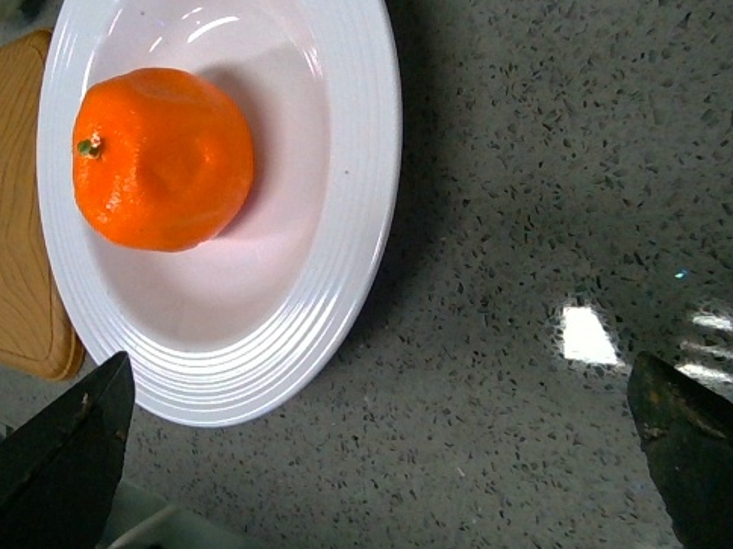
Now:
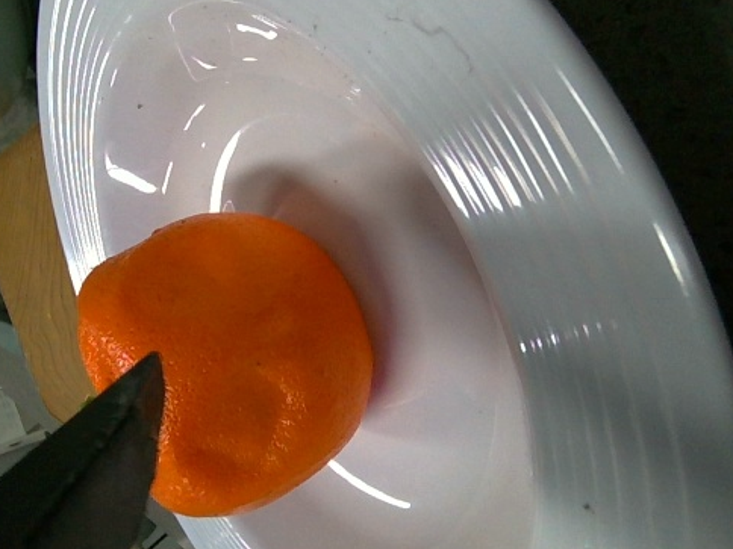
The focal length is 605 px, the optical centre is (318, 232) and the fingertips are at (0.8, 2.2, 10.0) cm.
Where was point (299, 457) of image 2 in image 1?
[203, 199]
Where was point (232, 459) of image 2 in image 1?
[167, 185]
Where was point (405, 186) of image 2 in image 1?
[297, 73]
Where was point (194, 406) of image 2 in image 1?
[154, 145]
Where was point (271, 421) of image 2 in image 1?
[194, 171]
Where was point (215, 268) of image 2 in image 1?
[181, 86]
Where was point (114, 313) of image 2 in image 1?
[120, 91]
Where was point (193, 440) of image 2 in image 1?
[149, 163]
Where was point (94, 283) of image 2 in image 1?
[106, 81]
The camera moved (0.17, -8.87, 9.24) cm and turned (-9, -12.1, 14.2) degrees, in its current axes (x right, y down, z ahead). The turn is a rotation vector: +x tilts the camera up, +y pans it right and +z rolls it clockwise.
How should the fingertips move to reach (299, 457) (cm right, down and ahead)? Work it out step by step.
Same point in image 1: (203, 199)
Lens distortion: small
Corrected for the turn = (203, 199) rotated by (9, 12.1, -14.2) degrees = (314, 118)
Parallax in y = 118 − 457 = -339 px
Pixels from centre = 118 − 232 = -114 px
Depth = (focal length × move down − pixels from centre × move ahead) / parallax = (605 × (-8.87) − (-114) × 9.24) / (-339) = (-5366.35 − (-1053.36)) / (-339) = -4312.99 / (-339) = 12.7 cm
Right of the camera = (x − centre x) × depth / focal length = (299 − 318) × 12.7 / 605 = -0.4 cm
Down from the camera = (y − centre y) × depth / focal length = (457 − 232) × 12.7 / 605 = 4.7 cm
From the fingertips = (right, down, depth) − fingertips = (-0.4, 4.7, 12.7) − (0.8, 2.2, 10.0) = (-1.2, 2.5, 2.7) cm
Would the fingertips close on that exact spot? no
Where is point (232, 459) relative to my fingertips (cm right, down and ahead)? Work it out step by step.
Same point in image 1: (167, 185)
Lens distortion: small
Corrected for the turn = (167, 185) rotated by (9, 12.1, -14.2) degrees = (277, 114)
Parallax in y = 114 − 459 = -345 px
Pixels from centre = 114 − 232 = -118 px
Depth = (focal length × move down − pixels from centre × move ahead) / parallax = (605 × (-8.87) − (-118) × 9.24) / (-345) = (-5366.35 − (-1090.32)) / (-345) = -4276.03 / (-345) = 12.4 cm
Right of the camera = (x − centre x) × depth / focal length = (232 − 318) × 12.4 / 605 = -1.8 cm
Down from the camera = (y − centre y) × depth / focal length = (459 − 232) × 12.4 / 605 = 4.7 cm
From the fingertips = (right, down, depth) − fingertips = (-1.8, 4.7, 12.4) − (0.8, 2.2, 10.0) = (-2.6, 2.5, 2.4) cm
Would the fingertips close on that exact spot? no
